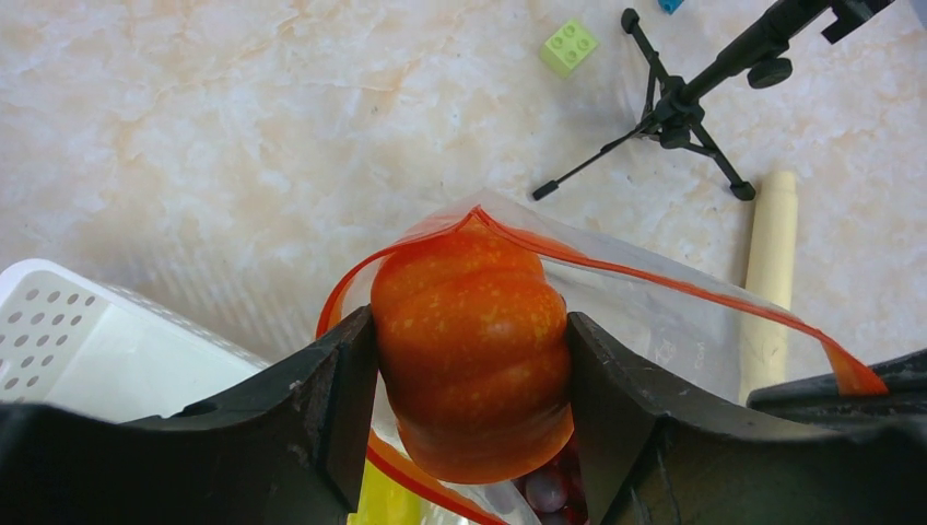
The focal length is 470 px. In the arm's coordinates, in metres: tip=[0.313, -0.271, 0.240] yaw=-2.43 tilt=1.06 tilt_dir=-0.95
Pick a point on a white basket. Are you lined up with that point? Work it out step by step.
White basket: at (104, 356)
Where the gripper would land if lowered straight down: (471, 323)
Gap right in the picture ≈ -0.227 m
Gap up in the picture ≈ -0.013 m
Picture right, in the arm's axes = (cos(yaw), sin(yaw)) = (cos(-2.43), sin(-2.43)) = (-0.757, -0.653)
Picture up, in the arm's axes = (-sin(yaw), cos(yaw)) = (0.653, -0.757)
Move = gap right × picture right + gap up × picture up = -0.227 × (-0.757, -0.653) + (-0.013) × (0.653, -0.757) = (0.163, 0.158) m
Goal = tip + move = (0.313, -0.271) + (0.163, 0.158) = (0.476, -0.113) m
Length of the move = √(0.163² + 0.158²) = 0.227 m
Lined up (within 0.02 m)? 0.227 ≥ 0.02, so no
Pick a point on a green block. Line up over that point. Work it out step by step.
Green block: at (571, 44)
Where the gripper would land if lowered straight down: (471, 323)
Gap right in the picture ≈ 0.114 m
Gap up in the picture ≈ 0.245 m
Picture right, in the arm's axes = (cos(yaw), sin(yaw)) = (cos(-2.43), sin(-2.43)) = (-0.757, -0.653)
Picture up, in the arm's axes = (-sin(yaw), cos(yaw)) = (0.653, -0.757)
Move = gap right × picture right + gap up × picture up = 0.114 × (-0.757, -0.653) + 0.245 × (0.653, -0.757) = (0.074, -0.260) m
Goal = tip + move = (0.313, -0.271) + (0.074, -0.260) = (0.387, -0.531) m
Length of the move = √(0.074² + (-0.260)²) = 0.270 m
Lined up before moving (within 0.02 m)? 0.270 ≥ 0.02, so no
